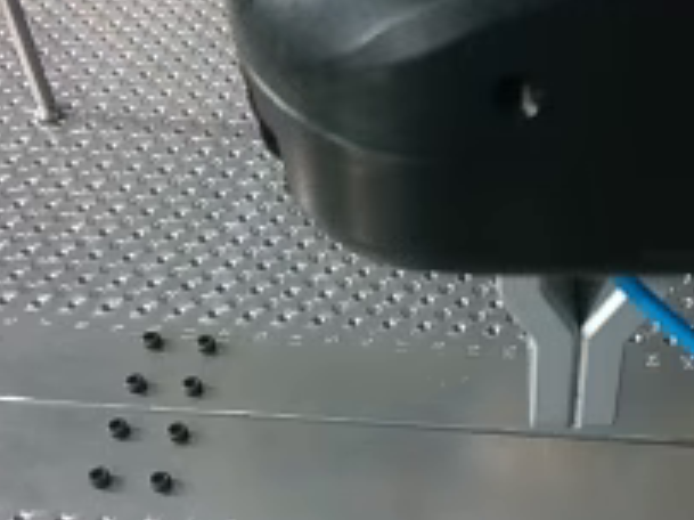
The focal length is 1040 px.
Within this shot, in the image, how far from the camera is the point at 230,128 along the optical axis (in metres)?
0.728

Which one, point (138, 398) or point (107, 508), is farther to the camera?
point (138, 398)

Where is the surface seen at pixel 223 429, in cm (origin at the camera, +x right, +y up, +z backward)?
(-6.4, -8.8, -54.9)

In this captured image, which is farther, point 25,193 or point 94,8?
point 94,8

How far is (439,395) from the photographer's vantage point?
0.551m

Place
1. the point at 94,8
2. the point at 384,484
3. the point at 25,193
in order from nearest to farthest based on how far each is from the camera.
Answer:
the point at 384,484, the point at 25,193, the point at 94,8

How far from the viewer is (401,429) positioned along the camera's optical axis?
53.7 cm

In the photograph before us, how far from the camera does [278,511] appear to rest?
0.509m

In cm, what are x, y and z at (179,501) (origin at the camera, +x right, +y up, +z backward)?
(-8.2, -11.9, -51.9)

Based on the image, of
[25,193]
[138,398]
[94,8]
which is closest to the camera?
[138,398]

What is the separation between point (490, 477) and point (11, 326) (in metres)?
0.284

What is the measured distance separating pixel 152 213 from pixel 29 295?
3.54 inches

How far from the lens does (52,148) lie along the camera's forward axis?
725 millimetres

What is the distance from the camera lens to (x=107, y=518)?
1.695 feet

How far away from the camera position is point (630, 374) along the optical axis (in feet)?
1.800

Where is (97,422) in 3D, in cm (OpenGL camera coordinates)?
(-12.8, -8.5, -55.9)

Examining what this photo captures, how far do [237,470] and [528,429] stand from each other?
5.88 inches

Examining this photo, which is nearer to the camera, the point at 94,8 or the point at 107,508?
the point at 107,508

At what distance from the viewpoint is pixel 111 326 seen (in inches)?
23.91

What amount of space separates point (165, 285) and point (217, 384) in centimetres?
8.4

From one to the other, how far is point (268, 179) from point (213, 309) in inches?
4.52

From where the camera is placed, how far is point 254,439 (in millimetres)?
542

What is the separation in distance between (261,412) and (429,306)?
0.115 metres
